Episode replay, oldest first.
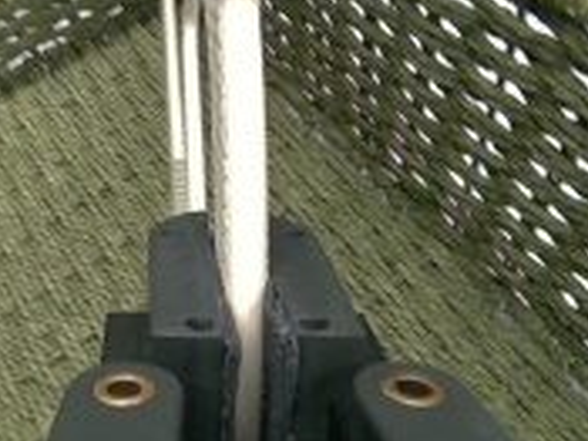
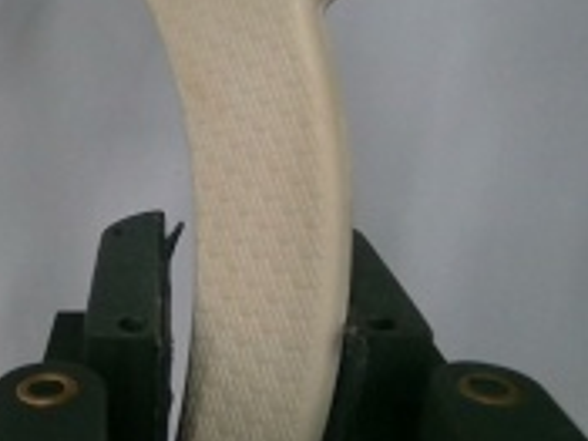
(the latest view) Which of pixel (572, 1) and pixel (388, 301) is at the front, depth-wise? Pixel (388, 301), by the look of it.
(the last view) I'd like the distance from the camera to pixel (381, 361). Roughly 7.4 cm from the viewpoint.
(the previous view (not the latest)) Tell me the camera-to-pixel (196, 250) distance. It's 10.2 cm away.
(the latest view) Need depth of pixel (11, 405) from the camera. Around 6.1 cm.
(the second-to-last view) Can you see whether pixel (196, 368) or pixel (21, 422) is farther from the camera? Pixel (21, 422) is deeper.
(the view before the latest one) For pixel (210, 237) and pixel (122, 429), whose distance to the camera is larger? I think pixel (210, 237).
